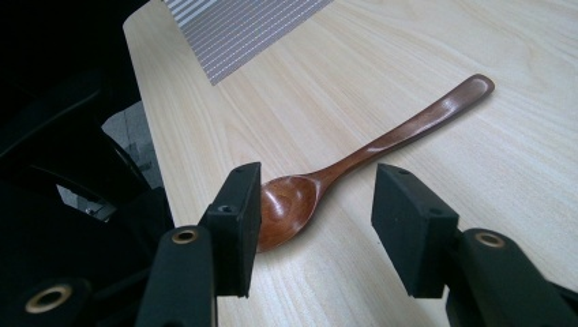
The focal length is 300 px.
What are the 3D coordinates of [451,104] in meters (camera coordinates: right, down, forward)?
(0.095, -0.034, 0.172)

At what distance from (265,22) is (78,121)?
278mm

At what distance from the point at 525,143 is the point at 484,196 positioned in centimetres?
3.7

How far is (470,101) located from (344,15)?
0.473ft

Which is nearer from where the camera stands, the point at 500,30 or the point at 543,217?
the point at 543,217

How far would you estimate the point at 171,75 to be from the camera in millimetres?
325

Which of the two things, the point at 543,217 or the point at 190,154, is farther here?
the point at 190,154

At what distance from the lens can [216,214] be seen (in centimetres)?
7.3

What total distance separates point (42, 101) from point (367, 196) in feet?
1.483

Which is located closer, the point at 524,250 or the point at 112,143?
the point at 524,250

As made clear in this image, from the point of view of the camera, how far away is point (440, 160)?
0.164 meters

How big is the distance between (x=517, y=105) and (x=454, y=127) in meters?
0.033

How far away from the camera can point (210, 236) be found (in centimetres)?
7.0

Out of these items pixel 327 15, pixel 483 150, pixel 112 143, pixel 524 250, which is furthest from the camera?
pixel 112 143

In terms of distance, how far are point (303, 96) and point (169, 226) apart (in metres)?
0.233

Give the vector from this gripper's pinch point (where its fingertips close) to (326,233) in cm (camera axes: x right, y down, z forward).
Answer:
(1.3, 3.3, 5.6)

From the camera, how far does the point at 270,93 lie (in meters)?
0.246

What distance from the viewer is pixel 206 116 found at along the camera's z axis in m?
0.265

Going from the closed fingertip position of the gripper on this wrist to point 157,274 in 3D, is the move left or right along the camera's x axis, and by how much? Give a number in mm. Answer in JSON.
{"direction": "left", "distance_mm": 34}

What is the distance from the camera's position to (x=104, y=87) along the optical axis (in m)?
0.383

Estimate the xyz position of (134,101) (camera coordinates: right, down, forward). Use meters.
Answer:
(-0.666, -0.267, 1.273)

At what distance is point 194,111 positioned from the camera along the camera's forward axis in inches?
10.84

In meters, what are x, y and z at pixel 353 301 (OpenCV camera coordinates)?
(0.032, 0.068, 0.145)

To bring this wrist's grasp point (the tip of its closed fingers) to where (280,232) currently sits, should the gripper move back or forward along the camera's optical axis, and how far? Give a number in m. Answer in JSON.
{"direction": "forward", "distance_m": 0.054}

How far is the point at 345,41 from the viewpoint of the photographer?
0.242 m

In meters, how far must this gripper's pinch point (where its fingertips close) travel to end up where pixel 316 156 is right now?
0.086

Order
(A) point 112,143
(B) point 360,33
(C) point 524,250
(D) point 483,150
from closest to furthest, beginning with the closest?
(C) point 524,250, (D) point 483,150, (B) point 360,33, (A) point 112,143
